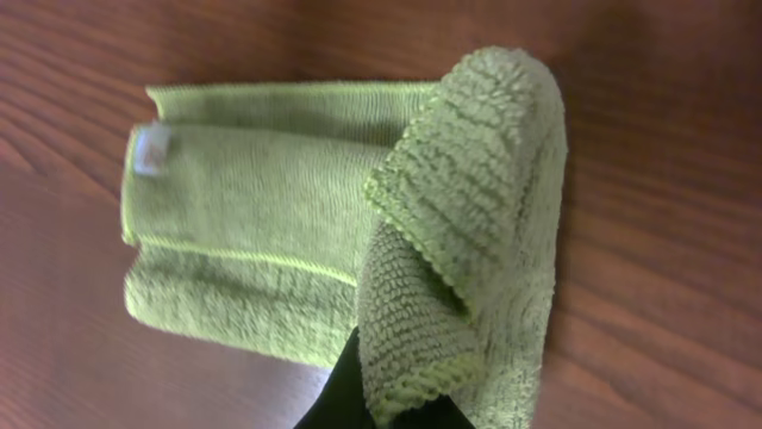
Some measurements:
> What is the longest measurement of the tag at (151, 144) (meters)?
My estimate is 0.027m.
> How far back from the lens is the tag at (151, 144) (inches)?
7.3in, roughly.
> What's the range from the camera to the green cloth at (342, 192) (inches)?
6.5in from the camera.
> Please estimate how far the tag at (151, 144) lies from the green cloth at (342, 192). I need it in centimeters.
Looks like 10.0cm.
